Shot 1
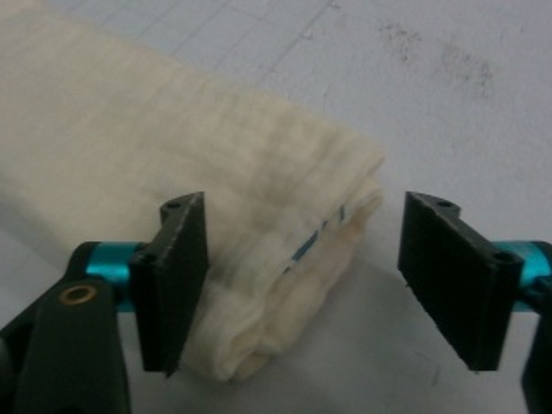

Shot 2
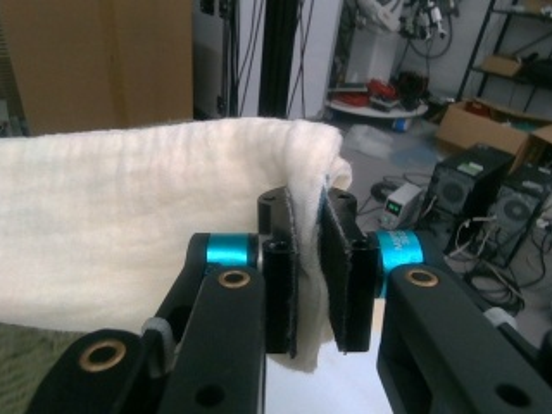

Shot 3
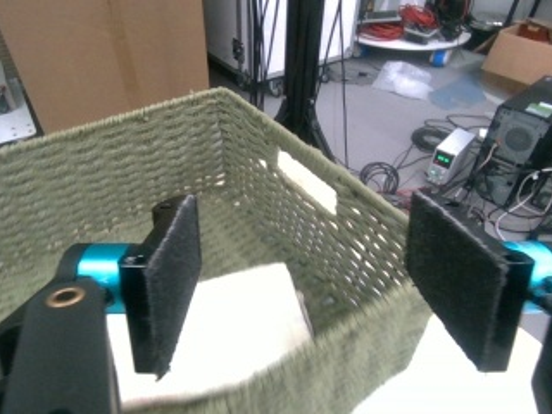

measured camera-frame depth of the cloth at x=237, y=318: 265 mm.
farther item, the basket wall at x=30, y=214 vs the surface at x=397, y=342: The basket wall at x=30, y=214.
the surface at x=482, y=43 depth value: 2666 mm.
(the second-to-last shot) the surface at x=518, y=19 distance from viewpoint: 2662 mm.
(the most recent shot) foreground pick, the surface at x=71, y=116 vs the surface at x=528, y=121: The surface at x=528, y=121.
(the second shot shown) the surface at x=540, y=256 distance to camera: 1649 mm.
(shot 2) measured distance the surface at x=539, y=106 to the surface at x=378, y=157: 1313 mm.
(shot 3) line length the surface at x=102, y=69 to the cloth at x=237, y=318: 1495 mm.
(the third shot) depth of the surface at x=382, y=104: 2101 mm.
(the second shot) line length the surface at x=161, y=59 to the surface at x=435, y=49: 2403 mm.
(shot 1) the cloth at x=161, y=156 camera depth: 115 mm.
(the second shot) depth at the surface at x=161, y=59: 1706 mm.
